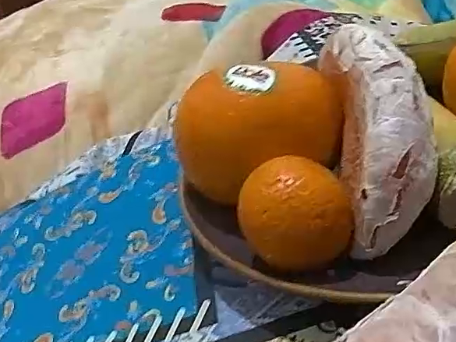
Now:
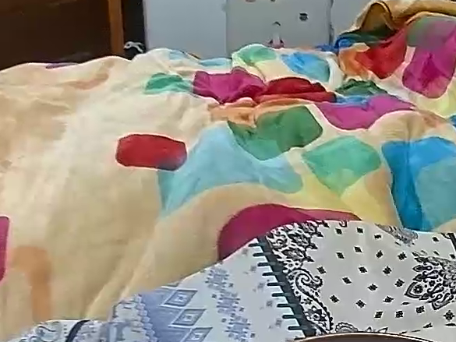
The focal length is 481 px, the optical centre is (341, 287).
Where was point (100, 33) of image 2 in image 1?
out of view
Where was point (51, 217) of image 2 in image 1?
[107, 68]
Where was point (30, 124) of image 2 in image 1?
[78, 21]
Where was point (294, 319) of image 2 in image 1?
hidden
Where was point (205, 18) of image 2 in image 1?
out of view
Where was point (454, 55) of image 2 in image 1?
out of view
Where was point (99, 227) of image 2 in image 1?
[152, 66]
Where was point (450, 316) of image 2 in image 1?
out of view
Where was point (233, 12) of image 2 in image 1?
out of view
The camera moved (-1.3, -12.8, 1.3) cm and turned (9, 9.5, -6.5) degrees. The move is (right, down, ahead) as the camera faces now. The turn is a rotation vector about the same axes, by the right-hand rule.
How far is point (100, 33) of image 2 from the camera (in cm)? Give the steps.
In image 1: out of view, so can't triangulate
Depth ≈ 191.1 cm
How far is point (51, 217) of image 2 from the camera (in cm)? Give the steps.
In image 1: (107, 68)
Lens distortion: too large to triangulate
Depth ≈ 40.2 cm
